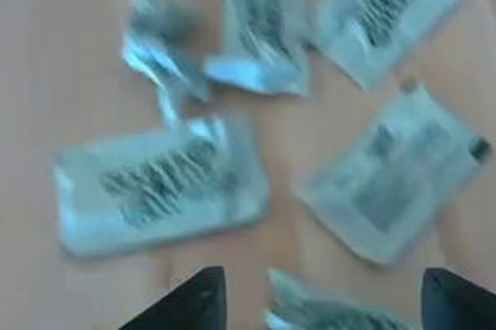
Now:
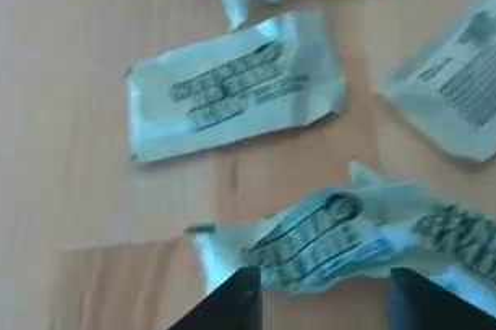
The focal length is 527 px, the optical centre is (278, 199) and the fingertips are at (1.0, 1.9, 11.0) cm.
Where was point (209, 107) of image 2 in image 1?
[144, 202]
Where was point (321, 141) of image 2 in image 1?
[249, 239]
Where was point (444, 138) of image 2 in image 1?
[357, 242]
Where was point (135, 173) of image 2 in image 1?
[68, 266]
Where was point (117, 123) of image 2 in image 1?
[46, 212]
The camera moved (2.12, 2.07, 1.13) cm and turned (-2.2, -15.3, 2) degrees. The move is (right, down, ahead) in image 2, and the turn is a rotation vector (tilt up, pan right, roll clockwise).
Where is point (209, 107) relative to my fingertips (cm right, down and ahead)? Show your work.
Same point in image 1: (144, 202)
Lens distortion: small
Corrected for the turn = (144, 202) rotated by (2.2, 15.3, -2) degrees = (287, 184)
Parallax in x = 287 − 209 = 78 px
Pixels from centre = 287 − 278 = 9 px
Depth = (focal length × move right − pixels from centre × move ahead) ÷ parallax = (527 × 2.12 − 9 × 1.13) ÷ 78 = (1117.24 − 10.17) ÷ 78 = 1107.07 ÷ 78 = 14.2 cm
Right of the camera = (x − centre x) × depth ÷ focal length = (209 − 278) × 14.2 ÷ 527 = -1.9 cm
Down from the camera = (y − centre y) × depth ÷ focal length = (107 − 199) × 14.2 ÷ 527 = -2.5 cm
From the fingertips = (right, down, depth) − fingertips = (-1.9, -2.5, 14.2) − (1.0, 1.9, 11.0) = (-2.9, -4.4, 3.2) cm
If I closed now, would that point be between the fingertips? no
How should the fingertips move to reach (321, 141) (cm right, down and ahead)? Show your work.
Same point in image 1: (249, 239)
Lens distortion: small
Corrected for the turn = (249, 239) rotated by (2.2, 15.3, -2) degrees = (392, 218)
Parallax in y = 218 − 141 = 77 px
Pixels from centre = 218 − 199 = 19 px
Depth = (focal length × move down − pixels from centre × move ahead) ÷ parallax = (527 × 2.07 − 19 × 1.13) ÷ 77 = (1090.89 − 21.47) ÷ 77 = 1069.42 ÷ 77 = 13.9 cm
Right of the camera = (x − centre x) × depth ÷ focal length = (321 − 278) × 13.9 ÷ 527 = 1.1 cm
Down from the camera = (y − centre y) × depth ÷ focal length = (141 − 199) × 13.9 ÷ 527 = -1.5 cm
From the fingertips = (right, down, depth) − fingertips = (1.1, -1.5, 13.9) − (1.0, 1.9, 11.0) = (0.1, -3.4, 2.9) cm
If I closed now, would that point be between the fingertips? no
